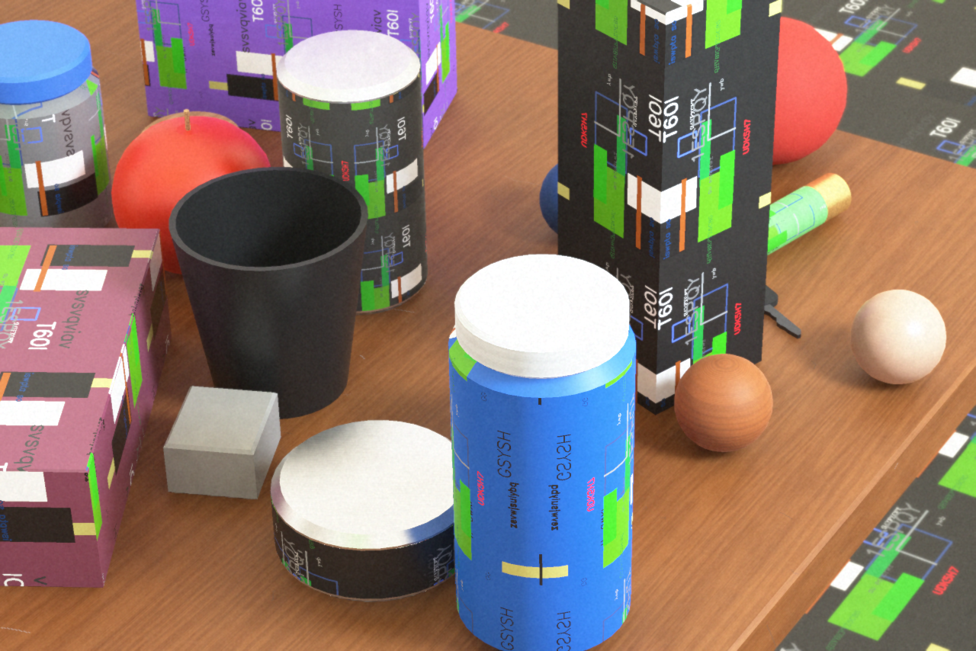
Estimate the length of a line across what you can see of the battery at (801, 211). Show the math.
Actual span ~ 2.0 cm
Endpoints: (791, 193), (812, 229)
Span in pixels = sqrt((812 - 791)**2 + (229 - 193)**2) = 42 px
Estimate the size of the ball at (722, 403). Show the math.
Actual span ~ 4.2 cm
Endpoints: (707, 449), (738, 356)
Span in pixels = sqrt((738 - 707)**2 + (449 - 356)**2) = 98 px
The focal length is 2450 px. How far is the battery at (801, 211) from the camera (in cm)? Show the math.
Distance = focal length * actual span / span in pixels = 2450 * 2.0 / 42 = 116.7 cm
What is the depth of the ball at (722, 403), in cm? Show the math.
Distance = focal length * actual span / span in pixels = 2450 * 4.2 / 98 = 105.0 cm
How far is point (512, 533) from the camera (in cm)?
92.5
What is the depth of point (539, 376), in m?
0.89
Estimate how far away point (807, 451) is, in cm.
107.4
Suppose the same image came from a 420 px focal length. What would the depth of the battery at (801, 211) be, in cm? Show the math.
Distance = focal length * actual span / span in pixels = 420 * 2.0 / 42 = 20.0 cm
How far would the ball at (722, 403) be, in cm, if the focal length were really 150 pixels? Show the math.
Distance = focal length * actual span / span in pixels = 150 * 4.2 / 98 = 6.4 cm
